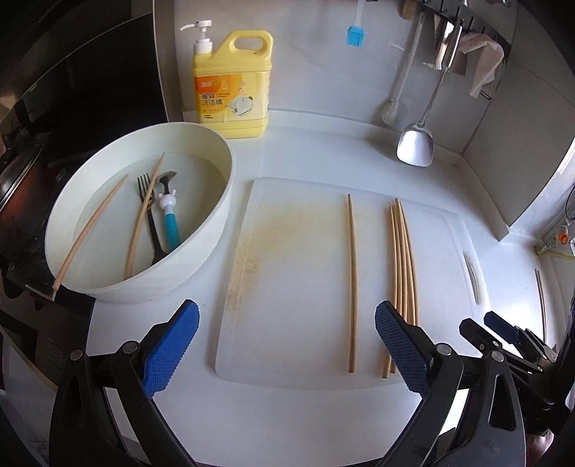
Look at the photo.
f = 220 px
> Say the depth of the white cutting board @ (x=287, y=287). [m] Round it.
0.23 meters
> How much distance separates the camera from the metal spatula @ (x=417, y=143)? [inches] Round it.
15 inches
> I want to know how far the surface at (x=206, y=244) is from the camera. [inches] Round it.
8 inches
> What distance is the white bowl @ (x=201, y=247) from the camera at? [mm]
199 millimeters
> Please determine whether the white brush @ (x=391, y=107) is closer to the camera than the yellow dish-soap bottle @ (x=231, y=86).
no
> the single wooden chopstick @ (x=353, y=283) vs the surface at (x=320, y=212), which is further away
the surface at (x=320, y=212)
